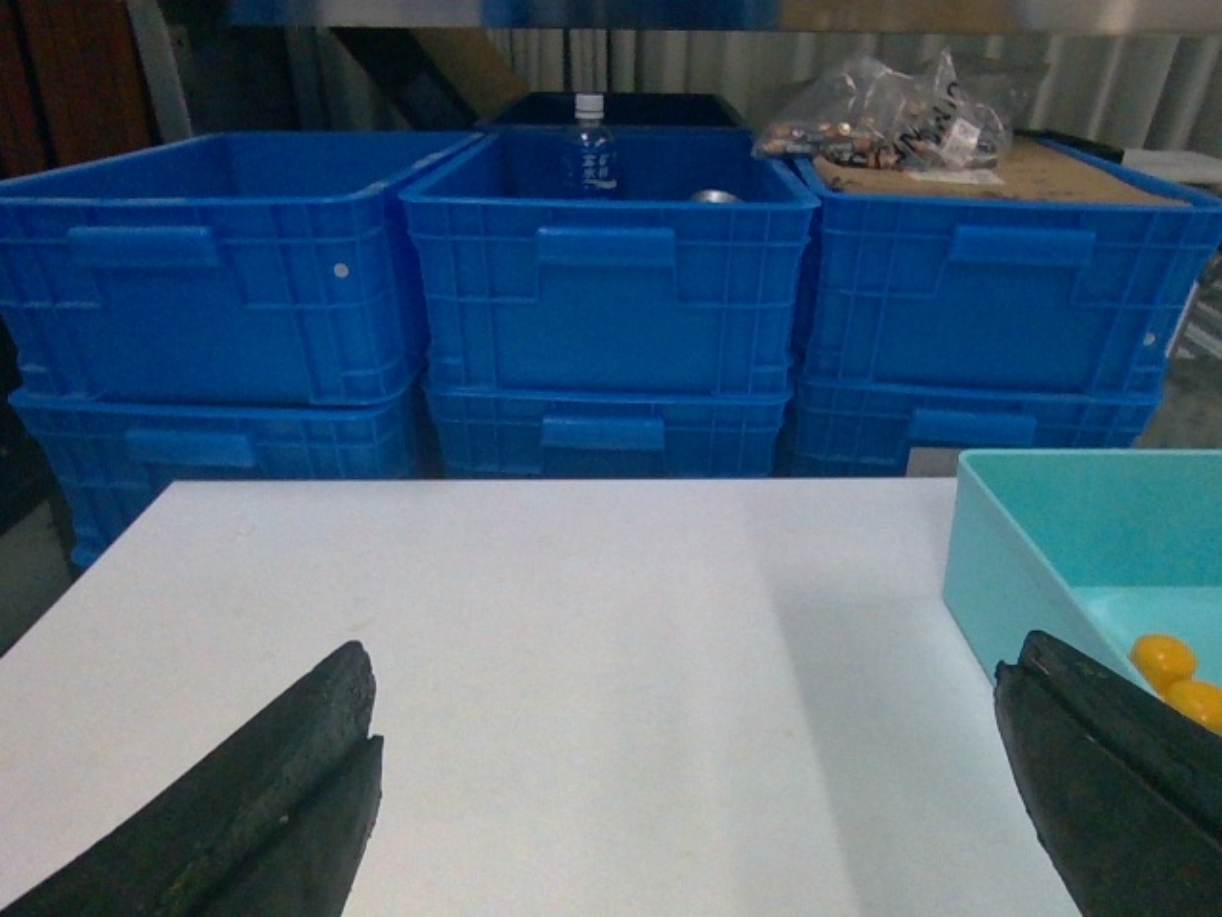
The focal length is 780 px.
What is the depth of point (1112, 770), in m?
0.082
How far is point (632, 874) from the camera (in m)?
0.333
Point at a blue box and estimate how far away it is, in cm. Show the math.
Position in the image: (646, 291)
Endpoints: (421, 262), (799, 262)
Span in pixels = 799 - 421 = 378 px
Physical span ~ 28.8 cm
Depth = focal length * physical span / span in pixels = 780 * 28.8 / 378 = 59.4 cm
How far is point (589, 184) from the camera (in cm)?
85.3
